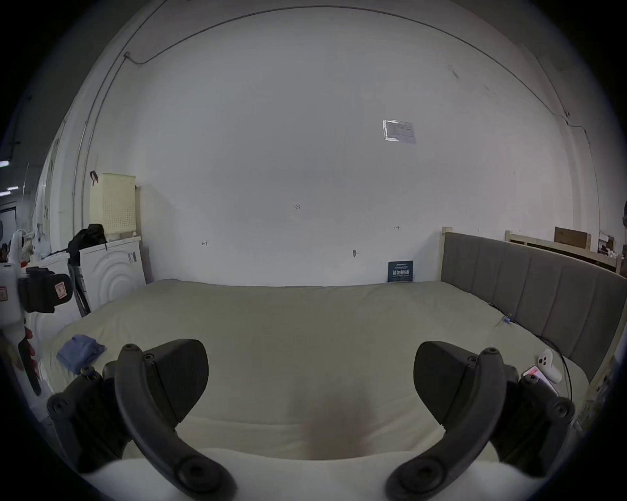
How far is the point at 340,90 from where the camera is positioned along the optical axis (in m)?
0.92

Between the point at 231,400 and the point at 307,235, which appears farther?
the point at 307,235

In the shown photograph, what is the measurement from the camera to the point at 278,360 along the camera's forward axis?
457 mm

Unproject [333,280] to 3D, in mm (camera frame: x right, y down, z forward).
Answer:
(123, 177, 1120)

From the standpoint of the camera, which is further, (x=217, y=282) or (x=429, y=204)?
(x=217, y=282)

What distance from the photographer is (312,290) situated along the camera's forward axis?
1002mm

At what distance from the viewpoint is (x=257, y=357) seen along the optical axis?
463 mm

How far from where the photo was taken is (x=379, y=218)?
3.463 ft

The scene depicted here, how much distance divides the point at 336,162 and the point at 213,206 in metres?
0.81

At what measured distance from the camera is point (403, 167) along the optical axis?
1.00 metres

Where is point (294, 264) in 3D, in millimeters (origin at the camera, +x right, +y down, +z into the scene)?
(-117, 80, 1109)

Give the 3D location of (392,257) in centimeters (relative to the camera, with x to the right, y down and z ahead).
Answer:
(48.7, 3.8, 109.2)

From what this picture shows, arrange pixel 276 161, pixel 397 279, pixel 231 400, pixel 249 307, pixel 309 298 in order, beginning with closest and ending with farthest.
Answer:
pixel 231 400
pixel 249 307
pixel 309 298
pixel 276 161
pixel 397 279

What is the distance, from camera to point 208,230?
1.09 metres

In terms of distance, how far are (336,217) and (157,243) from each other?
135.4 centimetres

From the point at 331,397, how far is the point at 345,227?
2.904 ft

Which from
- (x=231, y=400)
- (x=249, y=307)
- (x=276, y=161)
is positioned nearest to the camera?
(x=231, y=400)

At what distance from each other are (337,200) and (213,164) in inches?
33.09

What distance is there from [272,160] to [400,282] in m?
1.07

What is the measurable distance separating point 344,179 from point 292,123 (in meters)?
0.49

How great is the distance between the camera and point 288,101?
3.067 feet

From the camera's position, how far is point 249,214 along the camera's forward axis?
1.06 meters

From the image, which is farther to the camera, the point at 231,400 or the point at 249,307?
the point at 249,307
